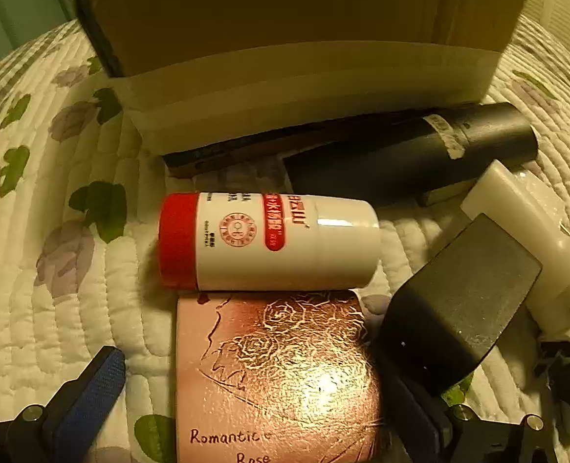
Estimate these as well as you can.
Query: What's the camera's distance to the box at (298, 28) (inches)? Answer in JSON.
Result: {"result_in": 3.6}
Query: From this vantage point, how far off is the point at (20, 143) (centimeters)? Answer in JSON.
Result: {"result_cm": 15.6}
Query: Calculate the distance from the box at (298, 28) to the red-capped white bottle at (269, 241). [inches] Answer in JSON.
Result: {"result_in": 3.1}
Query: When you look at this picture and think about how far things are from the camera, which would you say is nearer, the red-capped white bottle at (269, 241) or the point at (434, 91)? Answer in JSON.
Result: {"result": "red-capped white bottle at (269, 241)"}
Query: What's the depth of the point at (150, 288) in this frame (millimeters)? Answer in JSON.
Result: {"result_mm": 107}
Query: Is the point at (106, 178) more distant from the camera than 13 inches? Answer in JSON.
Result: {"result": false}
